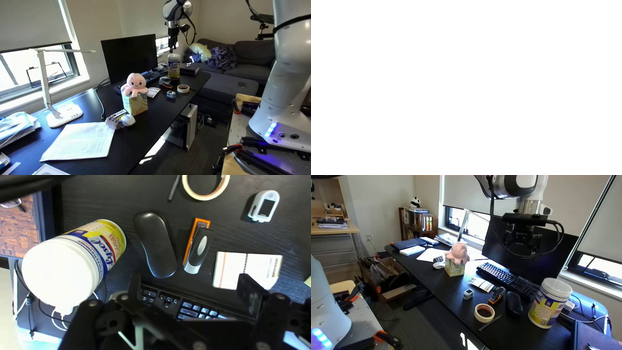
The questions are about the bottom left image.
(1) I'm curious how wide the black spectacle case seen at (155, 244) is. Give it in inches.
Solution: About 2.6 inches.
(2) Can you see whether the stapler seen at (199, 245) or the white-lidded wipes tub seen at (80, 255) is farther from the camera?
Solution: The stapler.
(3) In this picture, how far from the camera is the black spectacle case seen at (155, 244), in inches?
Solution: About 15.8 inches.
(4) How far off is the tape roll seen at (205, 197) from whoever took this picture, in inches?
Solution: About 14.7 inches.
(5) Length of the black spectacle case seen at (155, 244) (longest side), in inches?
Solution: About 6.3 inches.
